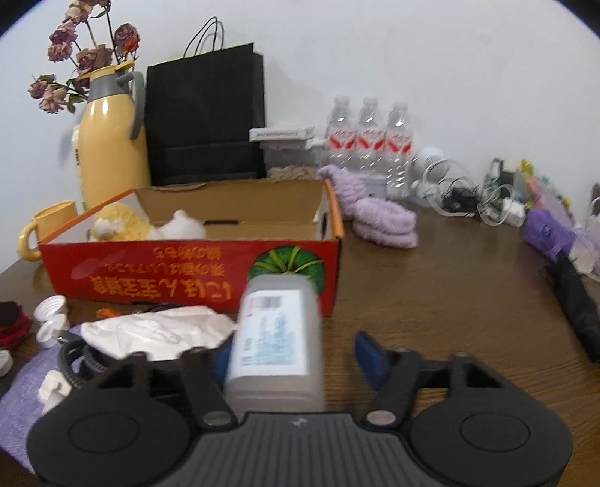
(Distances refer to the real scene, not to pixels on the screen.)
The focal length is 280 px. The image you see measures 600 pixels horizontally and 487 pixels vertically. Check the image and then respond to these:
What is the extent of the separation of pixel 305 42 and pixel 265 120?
8.18 inches

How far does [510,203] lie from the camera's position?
0.486m

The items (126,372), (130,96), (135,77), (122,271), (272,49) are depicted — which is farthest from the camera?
(272,49)

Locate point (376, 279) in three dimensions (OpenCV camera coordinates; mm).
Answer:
(79, 9, 282)

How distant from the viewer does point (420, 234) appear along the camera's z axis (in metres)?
0.398

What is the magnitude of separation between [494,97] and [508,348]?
63.4cm

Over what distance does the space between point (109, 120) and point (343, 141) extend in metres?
0.445

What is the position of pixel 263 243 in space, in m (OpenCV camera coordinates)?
(-0.026, -0.019, 0.193)

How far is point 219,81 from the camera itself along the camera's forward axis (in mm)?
419

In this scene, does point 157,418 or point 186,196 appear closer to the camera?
point 157,418

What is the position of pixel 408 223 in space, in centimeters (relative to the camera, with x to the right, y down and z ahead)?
(13.6, -5.9, 33.0)

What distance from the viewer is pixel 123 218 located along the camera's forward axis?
8.80 inches

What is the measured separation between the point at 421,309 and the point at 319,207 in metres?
0.224

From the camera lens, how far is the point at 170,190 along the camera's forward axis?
39.7 centimetres

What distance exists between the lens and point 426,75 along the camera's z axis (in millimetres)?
465

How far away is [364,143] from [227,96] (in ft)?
0.943

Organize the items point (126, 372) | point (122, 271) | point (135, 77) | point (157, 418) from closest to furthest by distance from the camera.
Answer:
point (157, 418) → point (126, 372) → point (122, 271) → point (135, 77)

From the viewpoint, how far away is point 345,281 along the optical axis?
278mm

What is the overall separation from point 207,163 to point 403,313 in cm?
45.5

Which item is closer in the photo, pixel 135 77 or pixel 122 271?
pixel 122 271

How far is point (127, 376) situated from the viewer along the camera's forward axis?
75mm

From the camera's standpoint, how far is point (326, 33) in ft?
1.445

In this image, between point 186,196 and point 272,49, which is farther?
point 272,49
